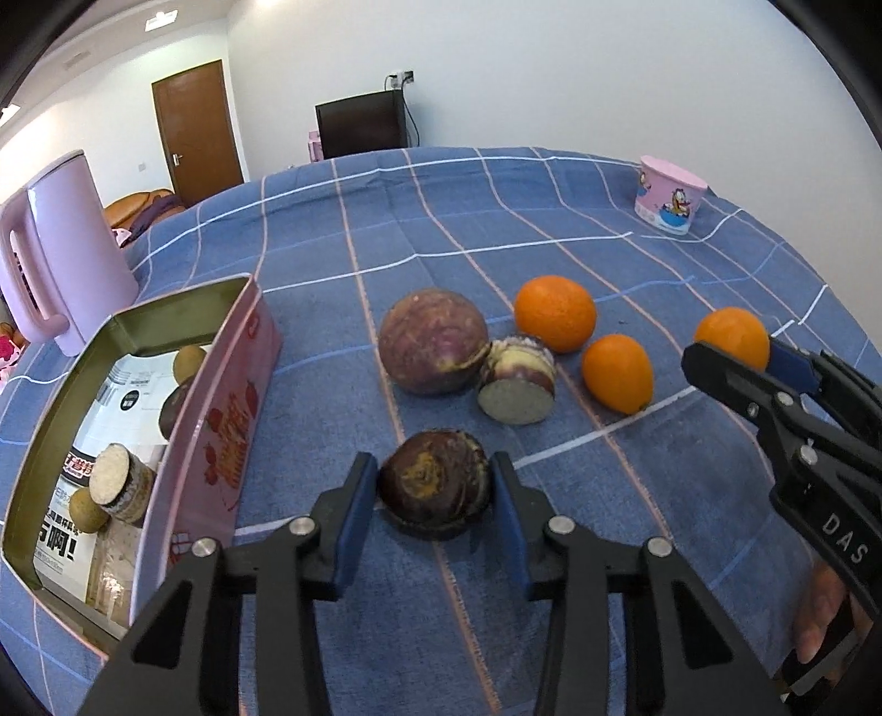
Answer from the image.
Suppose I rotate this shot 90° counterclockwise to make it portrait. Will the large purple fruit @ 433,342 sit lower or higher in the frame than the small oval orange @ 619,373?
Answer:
Lower.
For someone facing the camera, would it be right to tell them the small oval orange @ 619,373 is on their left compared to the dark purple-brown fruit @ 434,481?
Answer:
Yes.
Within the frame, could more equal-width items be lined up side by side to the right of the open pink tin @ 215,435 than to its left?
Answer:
Yes.
